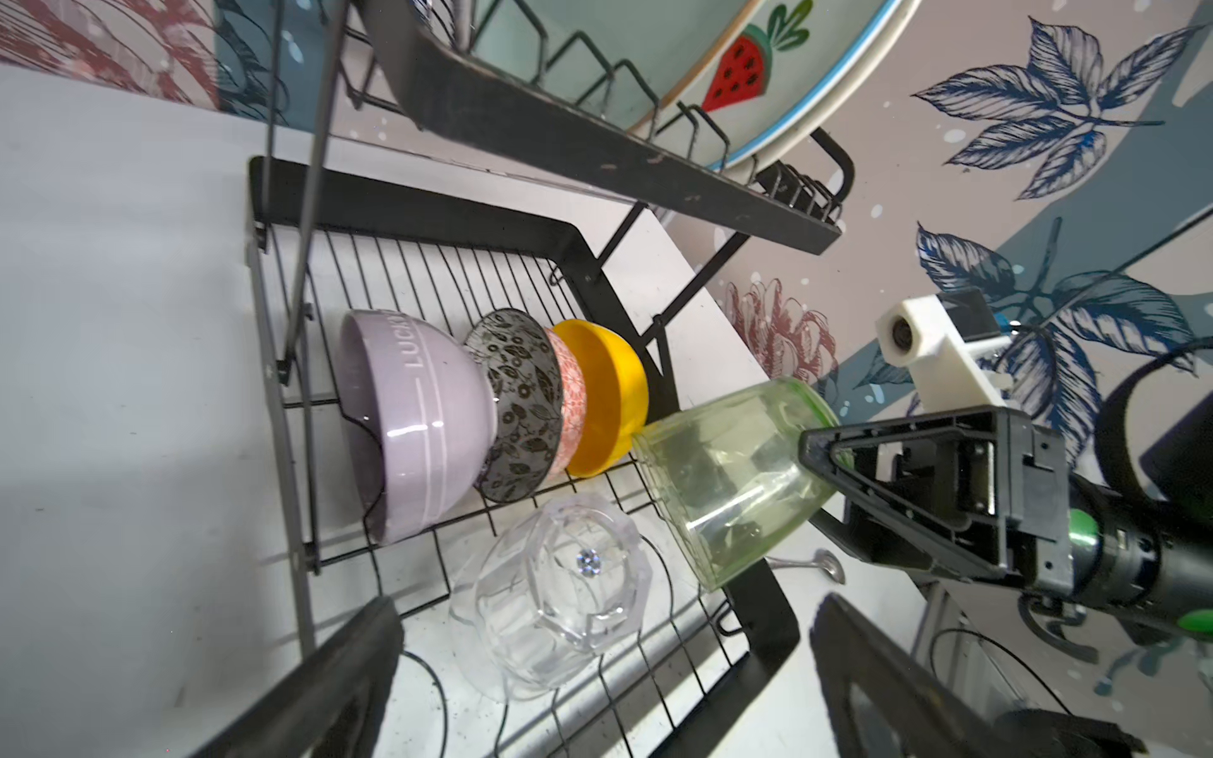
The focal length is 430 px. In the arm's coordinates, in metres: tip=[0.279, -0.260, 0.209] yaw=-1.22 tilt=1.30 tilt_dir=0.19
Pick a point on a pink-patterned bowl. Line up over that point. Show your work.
Pink-patterned bowl: pixel (570, 372)
Where the gripper would land: (399, 738)
Gap right in the picture ≈ 0.025 m
Gap up in the picture ≈ 0.150 m
Picture right, in the arm's axes = (cos(yaw), sin(yaw)) = (cos(-1.22), sin(-1.22)) = (0.344, -0.939)
Picture up, in the arm's axes = (-sin(yaw), cos(yaw)) = (0.939, 0.344)
Move = gap right · picture right + gap up · picture up = 0.025 · (0.344, -0.939) + 0.150 · (0.939, 0.344) = (0.149, 0.028) m
Target = tip + move = (0.279, -0.260) + (0.149, 0.028) = (0.428, -0.232) m
Distance to move = √(0.149² + 0.028²) = 0.152 m
Lined up before moving (within 0.02 m)? 0.152 ≥ 0.02, so no
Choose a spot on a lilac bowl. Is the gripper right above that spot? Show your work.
Lilac bowl: pixel (414, 388)
Where the gripper would land: (399, 738)
Gap right in the picture ≈ -0.052 m, after correcting for the viewing angle (in raw pixels, the point is right of the landing spot)
Gap up in the picture ≈ 0.099 m
Picture right, in the arm's axes = (cos(yaw), sin(yaw)) = (cos(-1.22), sin(-1.22)) = (0.344, -0.939)
Picture up, in the arm's axes = (-sin(yaw), cos(yaw)) = (0.939, 0.344)
Move = gap right · picture right + gap up · picture up = -0.052 · (0.344, -0.939) + 0.099 · (0.939, 0.344) = (0.075, 0.083) m
Target = tip + move = (0.279, -0.260) + (0.075, 0.083) = (0.354, -0.177) m
Distance to move = √(0.075² + 0.083²) = 0.112 m
Lined up (within 0.02 m)? 0.112 ≥ 0.02, so no
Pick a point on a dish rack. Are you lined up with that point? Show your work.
Dish rack: pixel (452, 259)
Where the gripper would land: (399, 738)
Gap right in the picture ≈ -0.062 m, after correcting for the viewing angle (in raw pixels, the point is right of the landing spot)
Gap up in the picture ≈ 0.343 m
Picture right, in the arm's axes = (cos(yaw), sin(yaw)) = (cos(-1.22), sin(-1.22)) = (0.344, -0.939)
Picture up, in the arm's axes = (-sin(yaw), cos(yaw)) = (0.939, 0.344)
Move = gap right · picture right + gap up · picture up = -0.062 · (0.344, -0.939) + 0.343 · (0.939, 0.344) = (0.301, 0.176) m
Target = tip + move = (0.279, -0.260) + (0.301, 0.176) = (0.580, -0.084) m
Distance to move = √(0.301² + 0.176²) = 0.349 m
Lined up (within 0.02 m)? 0.349 ≥ 0.02, so no
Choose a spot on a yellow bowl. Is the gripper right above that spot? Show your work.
Yellow bowl: pixel (616, 388)
Where the gripper would land: (399, 738)
Gap right in the picture ≈ 0.064 m
Gap up in the picture ≈ 0.163 m
Picture right, in the arm's axes = (cos(yaw), sin(yaw)) = (cos(-1.22), sin(-1.22)) = (0.344, -0.939)
Picture up, in the arm's axes = (-sin(yaw), cos(yaw)) = (0.939, 0.344)
Move = gap right · picture right + gap up · picture up = 0.064 · (0.344, -0.939) + 0.163 · (0.939, 0.344) = (0.175, -0.004) m
Target = tip + move = (0.279, -0.260) + (0.175, -0.004) = (0.454, -0.264) m
Distance to move = √(0.175² + (-0.004)²) = 0.175 m
Lined up (within 0.02 m)? 0.175 ≥ 0.02, so no
